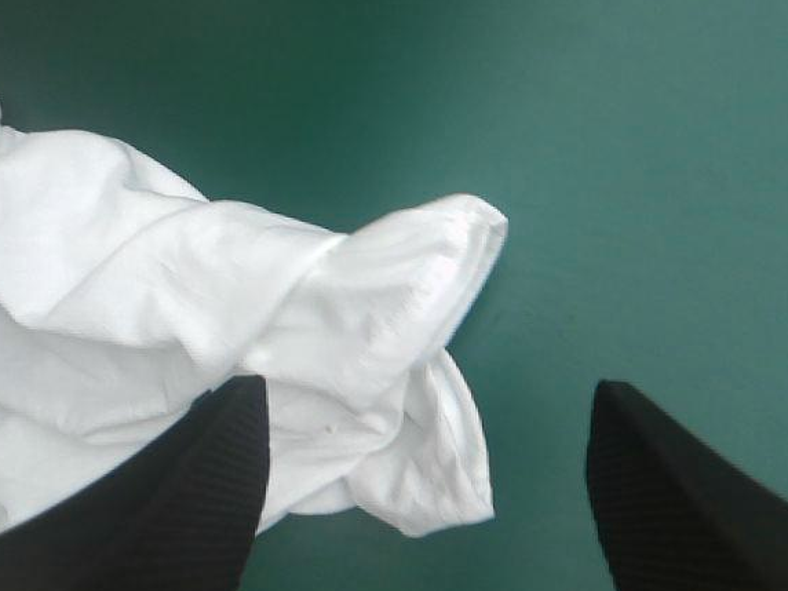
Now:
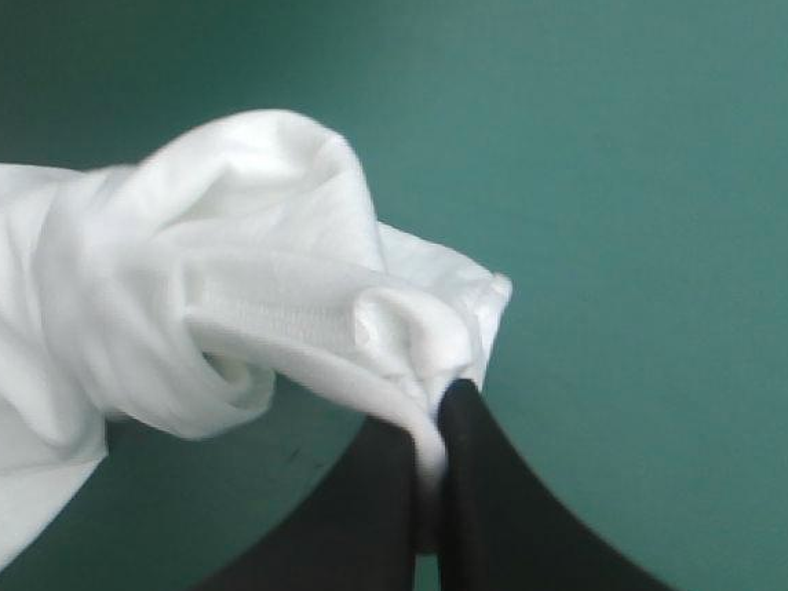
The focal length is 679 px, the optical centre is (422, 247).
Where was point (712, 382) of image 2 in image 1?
out of view
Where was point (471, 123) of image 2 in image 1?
[579, 158]
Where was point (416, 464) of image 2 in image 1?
on the gripper
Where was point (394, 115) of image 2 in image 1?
[505, 146]
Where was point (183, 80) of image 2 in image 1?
[318, 107]
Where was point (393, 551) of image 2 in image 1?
on the gripper
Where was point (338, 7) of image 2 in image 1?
[460, 47]
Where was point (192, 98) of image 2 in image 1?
[324, 123]
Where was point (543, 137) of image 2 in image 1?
[648, 174]
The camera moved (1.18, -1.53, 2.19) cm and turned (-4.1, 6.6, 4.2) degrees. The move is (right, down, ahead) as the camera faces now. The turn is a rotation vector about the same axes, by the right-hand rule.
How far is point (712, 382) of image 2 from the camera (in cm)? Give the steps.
Same point in image 1: out of view, so can't triangulate
Depth ≈ 32.4 cm
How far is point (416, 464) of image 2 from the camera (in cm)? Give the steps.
Same point in image 1: it moves with the camera, so can't triangulate
Depth ≈ 9.6 cm
